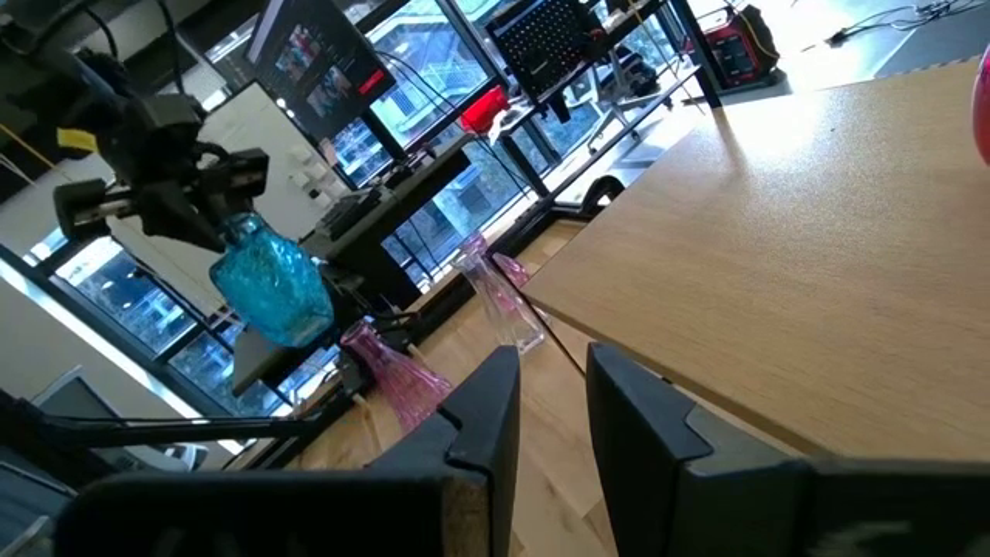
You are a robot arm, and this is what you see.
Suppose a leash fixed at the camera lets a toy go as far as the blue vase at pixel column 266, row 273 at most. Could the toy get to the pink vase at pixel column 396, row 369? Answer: No.
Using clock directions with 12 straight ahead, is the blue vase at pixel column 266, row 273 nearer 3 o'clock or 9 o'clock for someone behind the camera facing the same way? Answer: 9 o'clock.
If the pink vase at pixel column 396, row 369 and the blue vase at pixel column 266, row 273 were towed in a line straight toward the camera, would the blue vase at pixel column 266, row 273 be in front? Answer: Yes.
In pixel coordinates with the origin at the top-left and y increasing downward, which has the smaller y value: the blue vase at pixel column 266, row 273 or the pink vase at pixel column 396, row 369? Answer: The blue vase.
